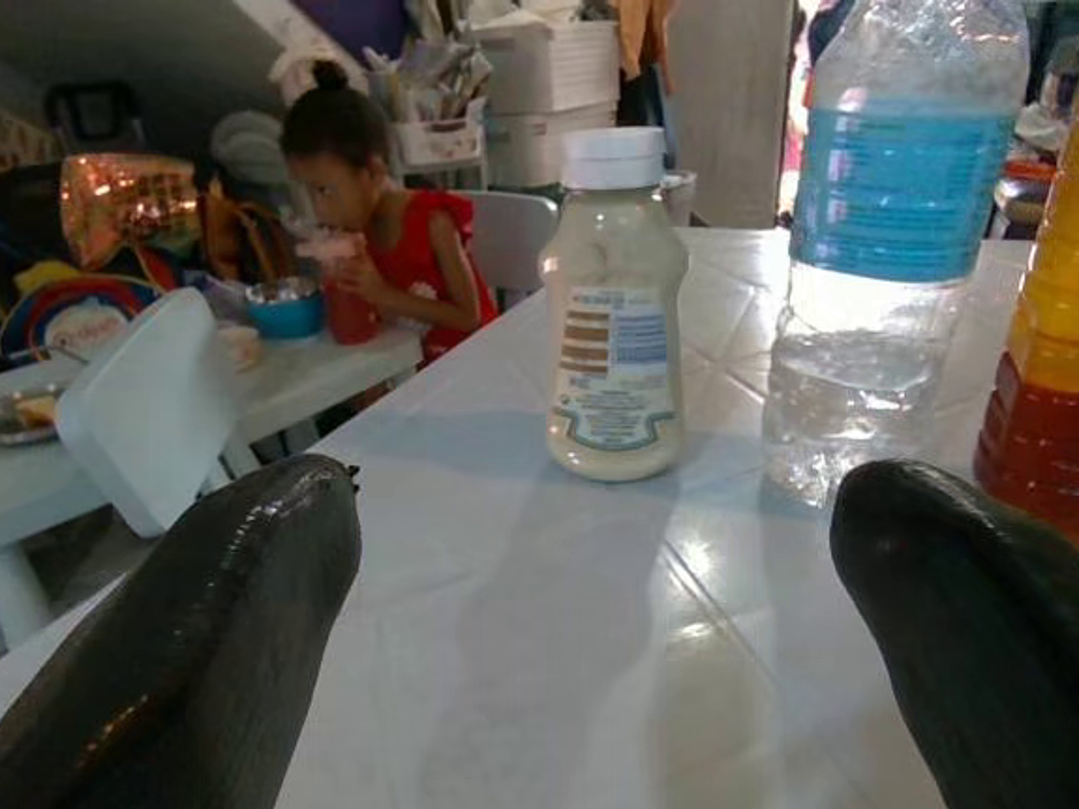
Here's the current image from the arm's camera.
Query: I need the 3D location of the orange bottle in the camera's coordinate frame (x right, y down, z forward). What is it in meters?
Result: 0.186, 0.001, 0.278
